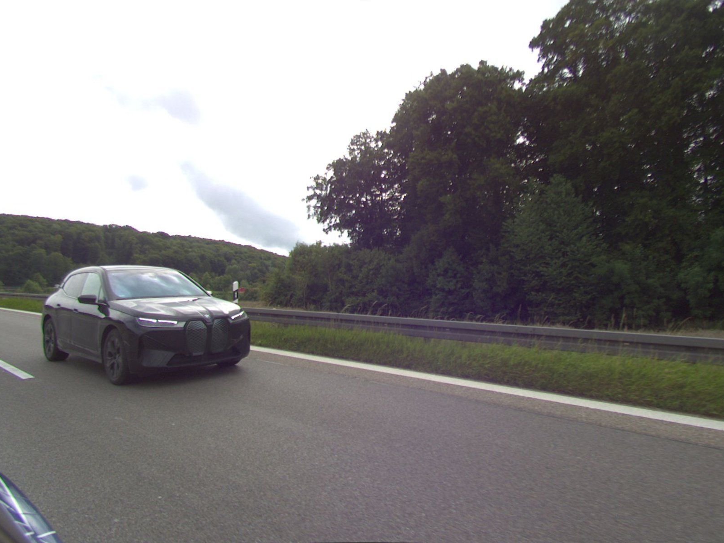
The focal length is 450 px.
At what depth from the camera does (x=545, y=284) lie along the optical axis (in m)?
43.3

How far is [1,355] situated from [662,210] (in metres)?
45.5

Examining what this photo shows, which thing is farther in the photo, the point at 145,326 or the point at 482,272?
the point at 482,272

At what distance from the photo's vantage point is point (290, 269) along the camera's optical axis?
63.3 meters

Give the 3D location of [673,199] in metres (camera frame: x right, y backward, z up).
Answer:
(28.65, -41.13, 6.46)

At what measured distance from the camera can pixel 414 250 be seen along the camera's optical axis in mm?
51521

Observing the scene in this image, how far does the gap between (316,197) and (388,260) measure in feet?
68.3

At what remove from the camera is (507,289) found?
42561 mm

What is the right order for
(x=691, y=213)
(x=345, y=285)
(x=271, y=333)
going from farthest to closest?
1. (x=345, y=285)
2. (x=691, y=213)
3. (x=271, y=333)

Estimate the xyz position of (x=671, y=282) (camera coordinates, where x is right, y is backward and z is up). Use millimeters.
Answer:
(25164, -36302, -854)

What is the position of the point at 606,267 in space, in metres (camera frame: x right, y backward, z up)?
(20.28, -37.14, 0.33)

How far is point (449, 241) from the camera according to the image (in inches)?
1953

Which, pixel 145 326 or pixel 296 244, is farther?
pixel 296 244

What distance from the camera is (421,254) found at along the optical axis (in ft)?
167

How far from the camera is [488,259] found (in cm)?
4598

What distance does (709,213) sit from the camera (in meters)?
38.4

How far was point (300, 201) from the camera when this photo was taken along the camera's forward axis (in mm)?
70190

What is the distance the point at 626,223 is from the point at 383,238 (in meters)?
33.2

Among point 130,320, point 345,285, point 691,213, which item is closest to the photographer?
point 130,320

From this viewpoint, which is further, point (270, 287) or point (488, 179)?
point (270, 287)

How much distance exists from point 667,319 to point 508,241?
48.6 feet

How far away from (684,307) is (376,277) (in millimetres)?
30204

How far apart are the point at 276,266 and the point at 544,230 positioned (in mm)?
35001
